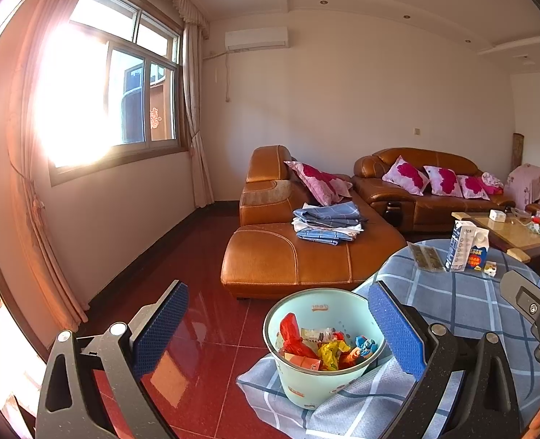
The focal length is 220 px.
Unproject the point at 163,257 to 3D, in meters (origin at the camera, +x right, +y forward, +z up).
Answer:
(-0.943, 1.809, -0.333)

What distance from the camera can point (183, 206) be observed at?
7.957 feet

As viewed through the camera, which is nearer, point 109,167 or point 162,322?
point 162,322

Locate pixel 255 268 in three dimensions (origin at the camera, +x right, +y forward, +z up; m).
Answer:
(-0.068, 1.043, -0.232)

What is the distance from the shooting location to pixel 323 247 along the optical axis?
108.5 cm

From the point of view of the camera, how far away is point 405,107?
2.321m

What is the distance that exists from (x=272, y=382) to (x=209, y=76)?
316.6 cm

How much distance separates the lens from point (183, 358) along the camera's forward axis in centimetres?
86.3

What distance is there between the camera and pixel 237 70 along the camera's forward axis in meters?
2.421

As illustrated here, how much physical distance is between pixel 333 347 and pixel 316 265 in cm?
64.3

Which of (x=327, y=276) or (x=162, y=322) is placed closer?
(x=162, y=322)

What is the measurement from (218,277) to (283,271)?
684mm

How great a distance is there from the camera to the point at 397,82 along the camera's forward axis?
2222mm

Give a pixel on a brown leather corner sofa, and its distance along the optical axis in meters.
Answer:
[288,257], 1.063 meters

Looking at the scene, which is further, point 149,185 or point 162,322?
point 149,185

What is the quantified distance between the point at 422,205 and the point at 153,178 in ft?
8.288

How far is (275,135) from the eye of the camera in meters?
2.667

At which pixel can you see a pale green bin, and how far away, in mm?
(313, 373), 264 mm

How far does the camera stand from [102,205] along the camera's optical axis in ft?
4.018
